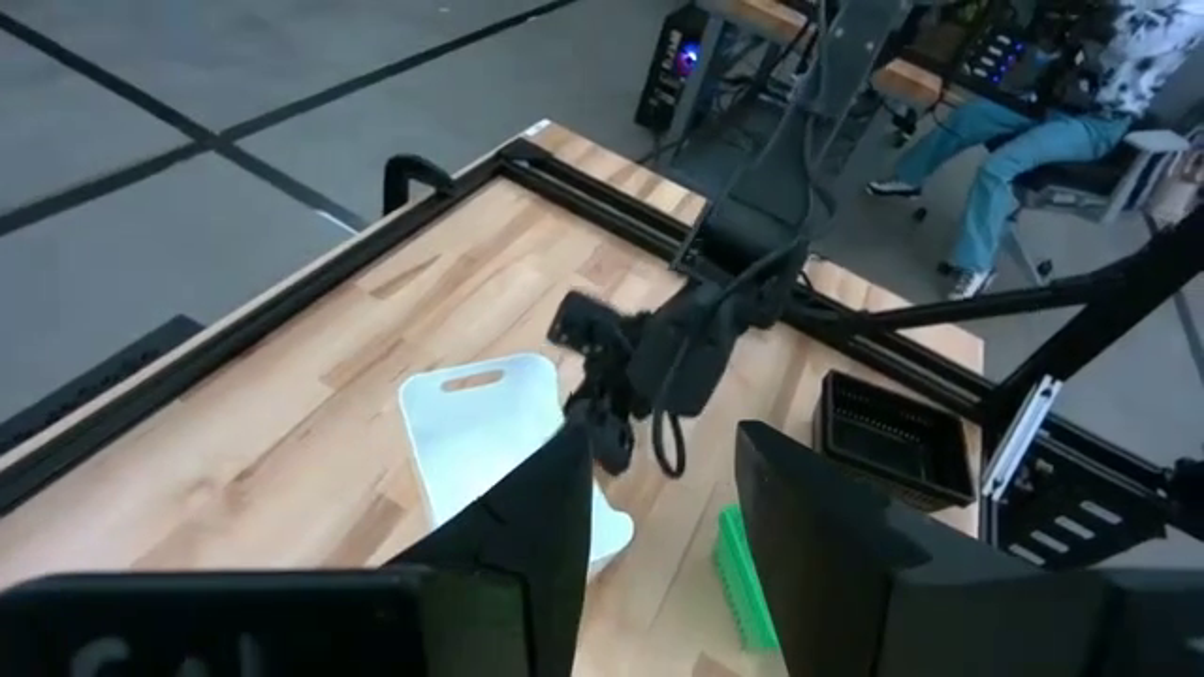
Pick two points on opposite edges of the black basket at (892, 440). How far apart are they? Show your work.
Real size ≈ 16.8 cm
Edge pixels: (814, 414), (970, 475)
Size in the image = √((970 − 814)² + (475 − 414)²) = 168 px
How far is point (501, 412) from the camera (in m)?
0.601
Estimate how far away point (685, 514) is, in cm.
58.0
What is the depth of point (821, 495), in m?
0.075
